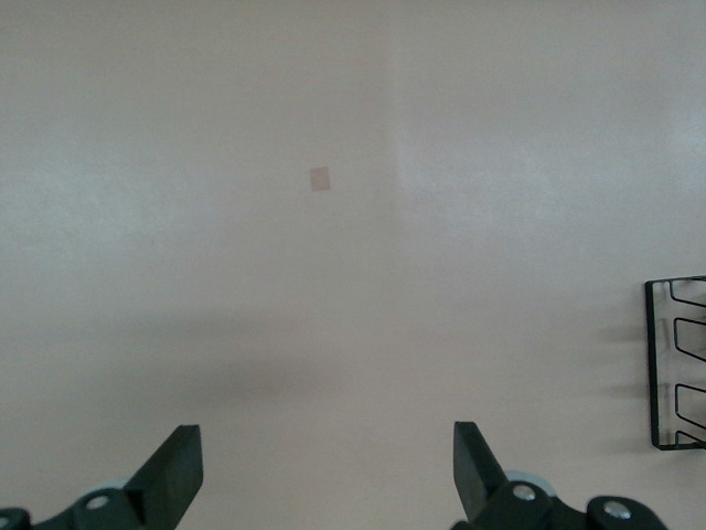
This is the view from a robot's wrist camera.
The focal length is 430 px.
Give the depth of the spot at (507, 432) relative to the camera. Measure in meters. Number only.
Answer:
0.570
how far away is the spot at (629, 478) from the camera in this shot
Measure in meters. Number only.
Answer:
0.572
Judging from the image, how far is the spot at (487, 242) from the spot at (65, 257)? Measure in meters. Number only.
Answer:
0.554
How far off is the spot at (301, 215) from whoever took this picture? Measure in meters. Number only.
Answer:
0.555
How far does the spot at (487, 242) lie from the point of view of this shot? Measure in meters. Number only.
Answer:
0.555
